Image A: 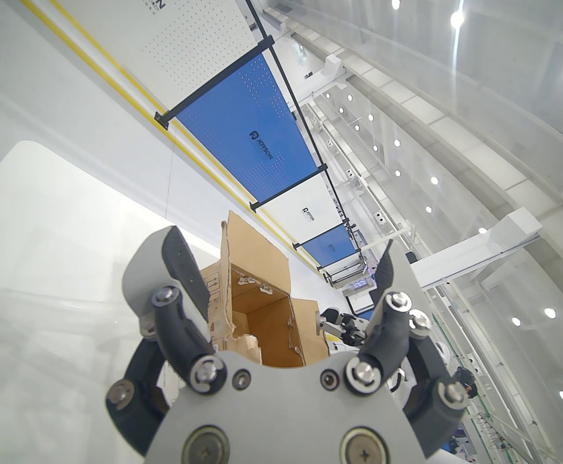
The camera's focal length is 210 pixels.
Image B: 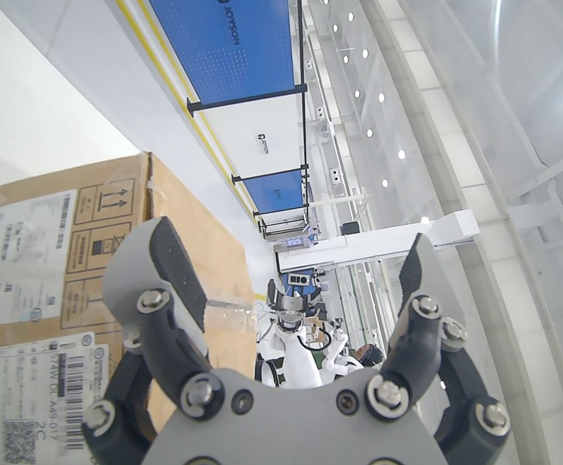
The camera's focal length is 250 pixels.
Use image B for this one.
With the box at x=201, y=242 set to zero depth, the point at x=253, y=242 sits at 436 centimeters.
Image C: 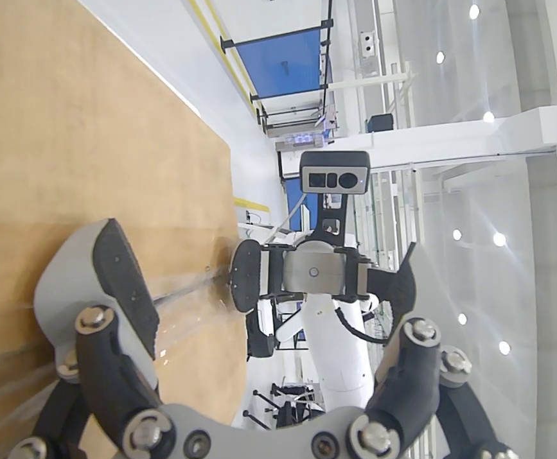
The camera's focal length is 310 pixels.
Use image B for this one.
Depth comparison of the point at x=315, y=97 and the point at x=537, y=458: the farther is the point at x=315, y=97.
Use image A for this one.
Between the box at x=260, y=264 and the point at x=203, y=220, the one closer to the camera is the box at x=260, y=264.
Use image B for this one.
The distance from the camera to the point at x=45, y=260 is 19 centimeters.
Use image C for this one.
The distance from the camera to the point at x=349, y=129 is 607 centimeters.
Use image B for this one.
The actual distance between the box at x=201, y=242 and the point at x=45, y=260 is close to 14 centimeters.
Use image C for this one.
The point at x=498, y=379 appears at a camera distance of 552 centimeters.
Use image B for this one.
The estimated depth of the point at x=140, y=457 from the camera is 6 centimeters.
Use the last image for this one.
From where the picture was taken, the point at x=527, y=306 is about 513 centimeters away.
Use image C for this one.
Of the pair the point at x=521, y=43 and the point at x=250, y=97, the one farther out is the point at x=521, y=43.
